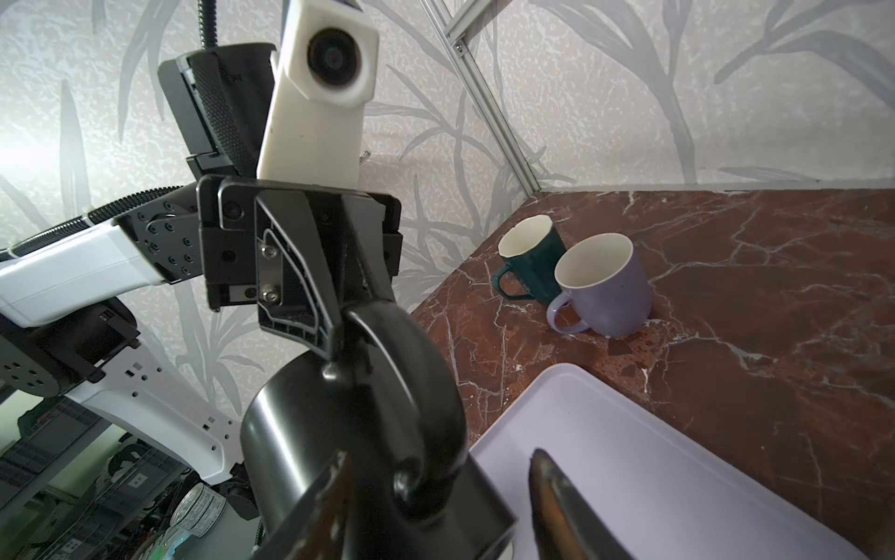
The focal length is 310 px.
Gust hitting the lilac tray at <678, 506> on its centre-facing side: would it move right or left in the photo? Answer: Right.
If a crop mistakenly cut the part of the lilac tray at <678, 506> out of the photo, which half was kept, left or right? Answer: Left.
